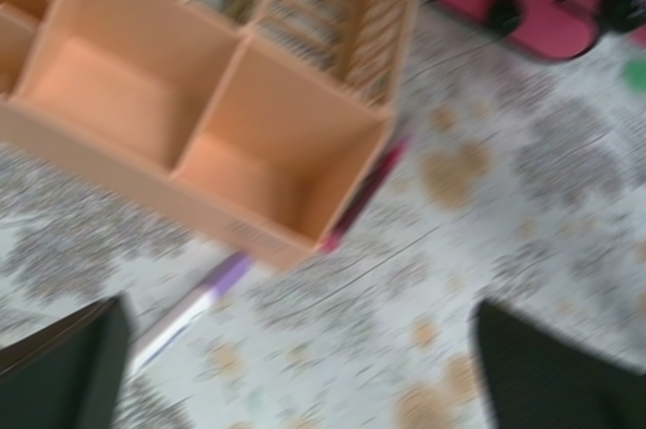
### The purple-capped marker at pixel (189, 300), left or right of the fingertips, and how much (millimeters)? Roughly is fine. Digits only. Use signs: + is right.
-58

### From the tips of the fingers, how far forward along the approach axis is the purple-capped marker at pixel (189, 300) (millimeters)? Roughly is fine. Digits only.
85

